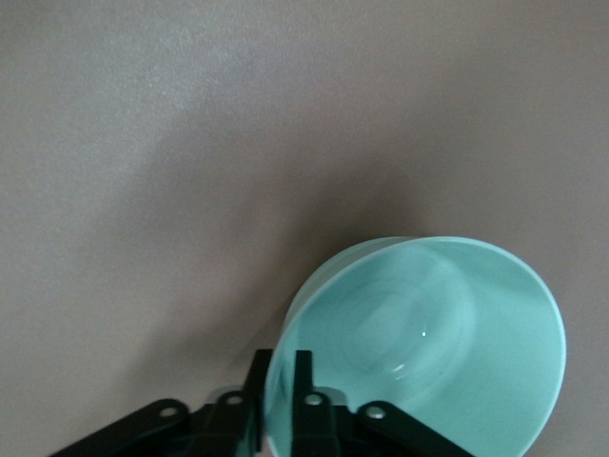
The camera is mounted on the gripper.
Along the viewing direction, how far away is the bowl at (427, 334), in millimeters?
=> 173 millimeters
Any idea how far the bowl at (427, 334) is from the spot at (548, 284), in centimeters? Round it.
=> 7 centimeters
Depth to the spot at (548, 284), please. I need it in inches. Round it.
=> 7 inches
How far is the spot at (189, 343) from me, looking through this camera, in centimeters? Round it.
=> 17 centimeters
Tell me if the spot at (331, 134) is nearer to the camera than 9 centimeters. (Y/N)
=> N
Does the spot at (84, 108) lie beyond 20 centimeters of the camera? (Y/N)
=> N
